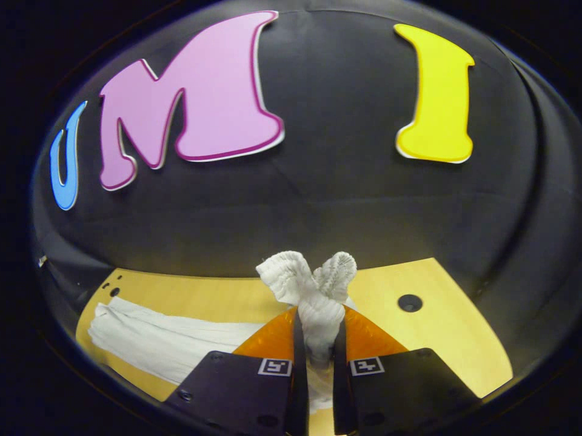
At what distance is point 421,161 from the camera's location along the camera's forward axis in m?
0.355

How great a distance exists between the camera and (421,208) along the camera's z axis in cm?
44.1

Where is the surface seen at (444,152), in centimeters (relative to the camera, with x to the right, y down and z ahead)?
(34.9, -18.1, 32.2)

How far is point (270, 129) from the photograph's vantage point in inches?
11.90

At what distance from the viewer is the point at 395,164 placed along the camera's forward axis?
14.16 inches

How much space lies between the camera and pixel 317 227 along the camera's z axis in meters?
0.460

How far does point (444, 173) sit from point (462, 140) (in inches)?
4.64

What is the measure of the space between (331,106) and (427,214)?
0.422 m

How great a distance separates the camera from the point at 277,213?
42.5 centimetres

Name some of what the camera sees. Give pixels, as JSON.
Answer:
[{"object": "waist", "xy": [316, 284]}]

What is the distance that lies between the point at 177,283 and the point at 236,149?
52.6 centimetres

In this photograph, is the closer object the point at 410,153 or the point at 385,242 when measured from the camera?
the point at 410,153

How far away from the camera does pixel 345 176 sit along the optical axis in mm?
381

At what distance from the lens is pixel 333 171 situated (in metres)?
0.372

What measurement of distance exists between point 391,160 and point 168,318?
28.13 inches

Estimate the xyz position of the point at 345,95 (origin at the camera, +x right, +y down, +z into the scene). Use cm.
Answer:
(8.5, -24.5, 26.5)
